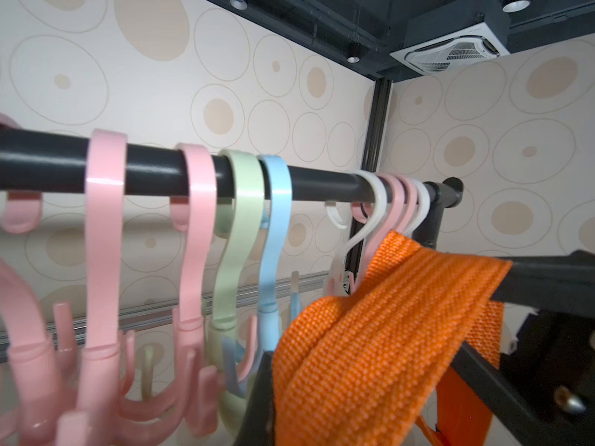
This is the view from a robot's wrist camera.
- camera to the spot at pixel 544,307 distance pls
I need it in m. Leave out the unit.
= 0.088
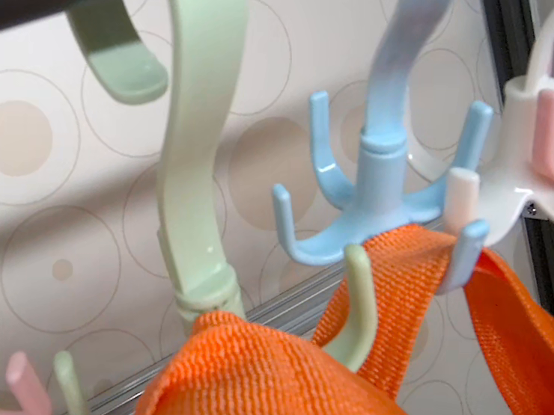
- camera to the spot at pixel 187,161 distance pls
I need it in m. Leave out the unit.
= 0.085
